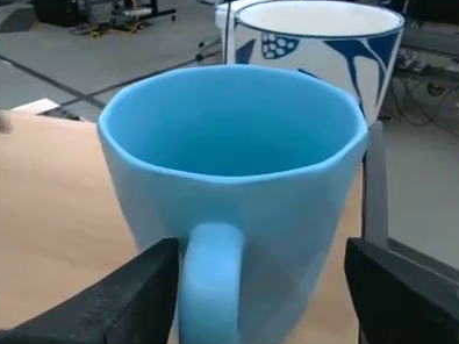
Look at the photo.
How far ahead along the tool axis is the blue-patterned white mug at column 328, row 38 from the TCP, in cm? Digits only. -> 7.7
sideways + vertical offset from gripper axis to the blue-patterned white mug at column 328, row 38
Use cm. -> right 3.1, then up 5.9
